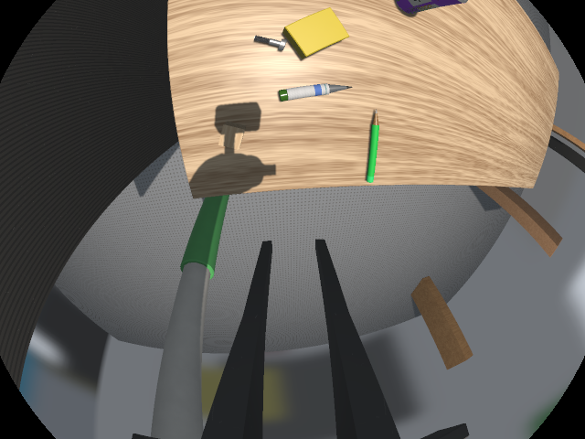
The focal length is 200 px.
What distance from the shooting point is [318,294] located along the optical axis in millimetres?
2310

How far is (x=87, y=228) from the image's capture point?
284 mm

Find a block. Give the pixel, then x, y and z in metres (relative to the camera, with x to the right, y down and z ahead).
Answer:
(315, 32), at (0.032, -0.257, 0.190)

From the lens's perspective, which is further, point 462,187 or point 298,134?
point 462,187

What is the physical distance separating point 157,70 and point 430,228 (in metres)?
2.624

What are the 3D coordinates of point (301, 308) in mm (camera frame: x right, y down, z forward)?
(115, 1175, 2470)

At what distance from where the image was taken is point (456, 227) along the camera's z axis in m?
2.023

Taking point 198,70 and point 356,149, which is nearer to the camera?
point 198,70

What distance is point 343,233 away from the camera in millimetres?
1733

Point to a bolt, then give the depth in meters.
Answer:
(271, 41), 0.205 meters

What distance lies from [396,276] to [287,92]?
2741 millimetres

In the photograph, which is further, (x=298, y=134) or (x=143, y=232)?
(x=143, y=232)

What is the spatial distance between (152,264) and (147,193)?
852mm

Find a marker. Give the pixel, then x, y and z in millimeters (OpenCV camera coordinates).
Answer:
(309, 91), at (25, -191, 256)

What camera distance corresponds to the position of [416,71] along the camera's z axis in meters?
0.253

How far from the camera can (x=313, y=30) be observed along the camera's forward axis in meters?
0.188

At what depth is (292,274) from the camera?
198.4cm

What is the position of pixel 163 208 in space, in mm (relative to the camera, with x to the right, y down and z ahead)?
(-987, -87, 1313)

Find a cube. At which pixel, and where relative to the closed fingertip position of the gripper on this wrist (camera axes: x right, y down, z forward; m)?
(232, 134), offset (-0.089, -0.140, 0.143)

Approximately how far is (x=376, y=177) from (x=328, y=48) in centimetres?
26.7

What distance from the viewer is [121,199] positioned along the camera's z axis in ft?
3.906
